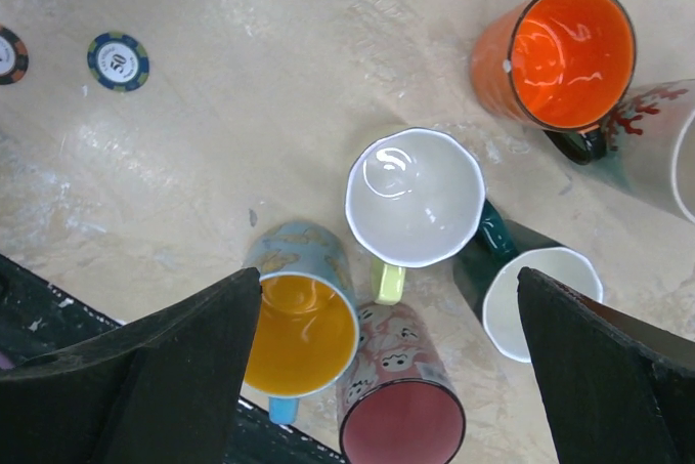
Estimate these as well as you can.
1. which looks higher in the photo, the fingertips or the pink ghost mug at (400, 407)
The fingertips
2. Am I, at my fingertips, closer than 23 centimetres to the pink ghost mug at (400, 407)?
Yep
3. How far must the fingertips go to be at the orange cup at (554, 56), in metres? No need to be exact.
About 0.29 metres
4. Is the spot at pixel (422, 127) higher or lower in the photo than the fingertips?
Higher
